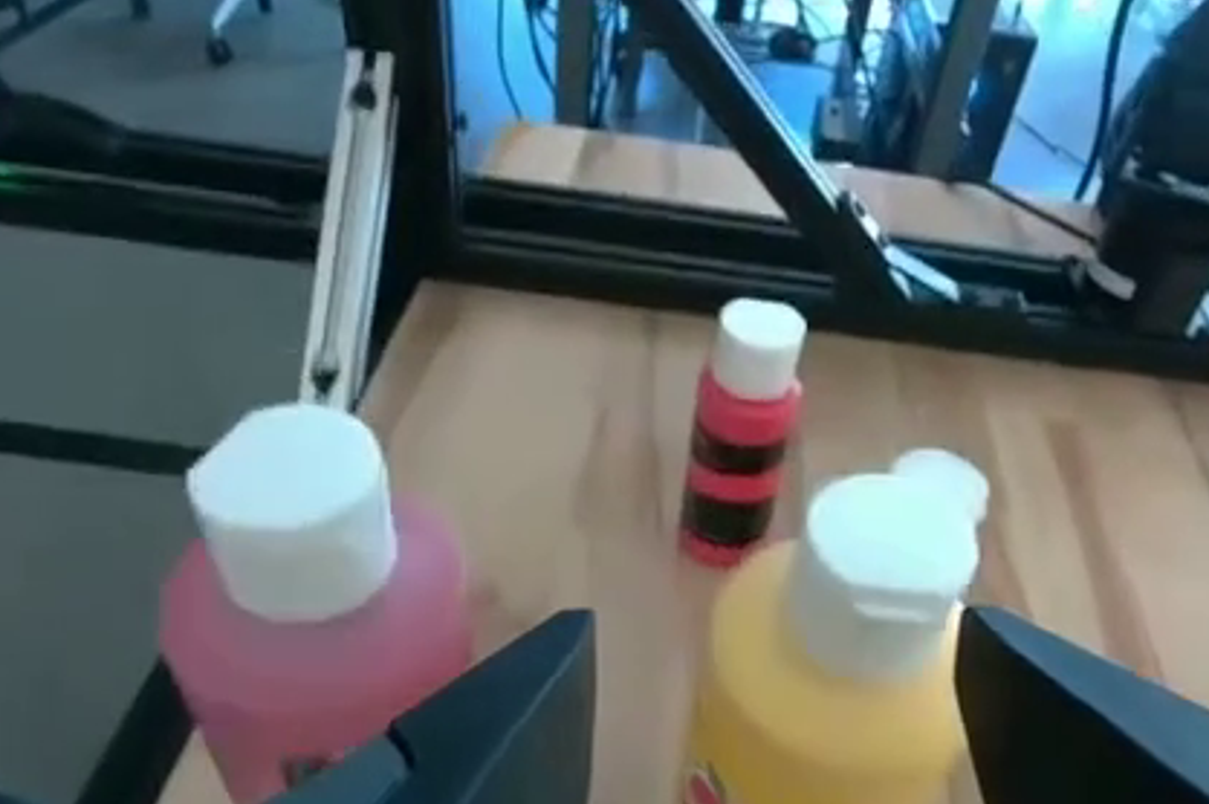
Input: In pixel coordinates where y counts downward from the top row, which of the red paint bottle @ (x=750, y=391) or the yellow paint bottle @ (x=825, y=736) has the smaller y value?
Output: The red paint bottle.
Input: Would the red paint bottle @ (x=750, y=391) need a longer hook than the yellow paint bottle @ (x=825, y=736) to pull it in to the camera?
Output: Yes.
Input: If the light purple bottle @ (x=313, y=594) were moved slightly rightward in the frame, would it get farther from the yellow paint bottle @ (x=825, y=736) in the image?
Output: No.
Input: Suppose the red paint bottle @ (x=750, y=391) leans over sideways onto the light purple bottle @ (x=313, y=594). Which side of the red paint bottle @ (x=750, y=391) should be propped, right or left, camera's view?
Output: Left.
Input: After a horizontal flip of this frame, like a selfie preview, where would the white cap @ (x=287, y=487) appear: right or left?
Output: Right.
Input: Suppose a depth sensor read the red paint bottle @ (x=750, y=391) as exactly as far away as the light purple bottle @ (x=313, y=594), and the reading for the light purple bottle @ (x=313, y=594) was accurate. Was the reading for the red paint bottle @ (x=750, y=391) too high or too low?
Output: Too low.
